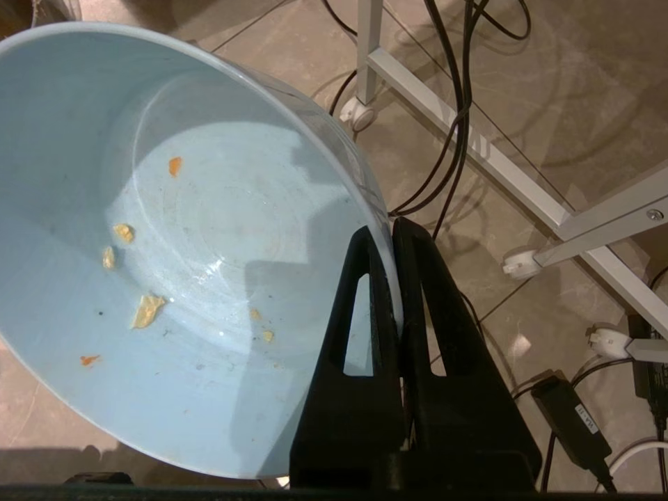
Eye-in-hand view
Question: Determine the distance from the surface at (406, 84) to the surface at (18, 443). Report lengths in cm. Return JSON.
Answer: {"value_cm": 72.2}

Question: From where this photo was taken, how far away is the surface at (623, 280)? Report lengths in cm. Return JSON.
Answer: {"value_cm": 50.1}

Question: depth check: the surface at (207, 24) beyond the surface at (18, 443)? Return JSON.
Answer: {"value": true}

